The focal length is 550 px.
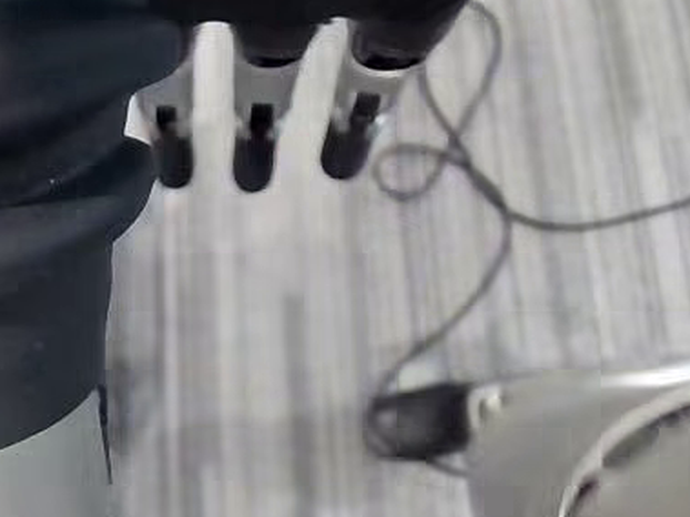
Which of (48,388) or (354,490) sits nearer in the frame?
(48,388)

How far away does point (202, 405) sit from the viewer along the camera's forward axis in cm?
61.6

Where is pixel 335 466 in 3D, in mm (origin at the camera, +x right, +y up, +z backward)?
(-12, -220, -593)

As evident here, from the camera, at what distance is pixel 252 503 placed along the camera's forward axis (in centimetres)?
59.2

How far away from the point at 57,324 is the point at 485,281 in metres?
0.588

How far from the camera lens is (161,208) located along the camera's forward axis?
26.10 inches

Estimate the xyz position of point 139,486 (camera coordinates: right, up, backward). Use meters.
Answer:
(-0.235, -0.263, -0.604)

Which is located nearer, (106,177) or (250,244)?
(106,177)

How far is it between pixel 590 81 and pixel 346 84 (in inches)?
24.49

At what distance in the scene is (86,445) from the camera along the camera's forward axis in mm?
71

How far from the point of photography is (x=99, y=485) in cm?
7.8

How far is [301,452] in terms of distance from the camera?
0.598 meters

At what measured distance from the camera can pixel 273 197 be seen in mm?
652

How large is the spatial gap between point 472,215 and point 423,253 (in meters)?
0.067

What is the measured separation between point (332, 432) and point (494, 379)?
6.83 inches

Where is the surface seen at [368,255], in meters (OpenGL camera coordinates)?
(0.024, 0.003, -0.633)

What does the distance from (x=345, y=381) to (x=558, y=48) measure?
0.444 metres

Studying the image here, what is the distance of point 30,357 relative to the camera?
5.7 cm

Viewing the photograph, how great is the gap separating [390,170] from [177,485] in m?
0.433

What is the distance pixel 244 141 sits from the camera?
0.141 m

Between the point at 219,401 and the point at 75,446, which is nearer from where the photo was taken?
the point at 75,446
